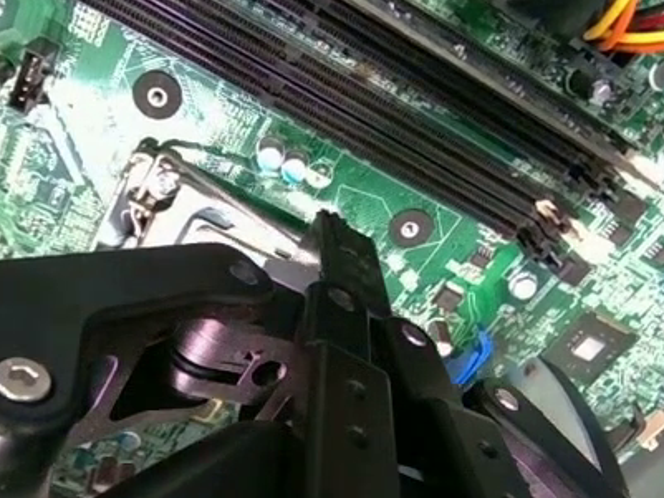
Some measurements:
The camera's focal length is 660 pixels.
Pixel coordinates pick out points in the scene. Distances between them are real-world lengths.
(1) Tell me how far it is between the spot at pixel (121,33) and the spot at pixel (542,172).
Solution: ~11.0 cm
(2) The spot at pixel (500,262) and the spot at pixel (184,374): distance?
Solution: ~10.9 cm
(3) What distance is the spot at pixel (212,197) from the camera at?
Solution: ~17.2 cm
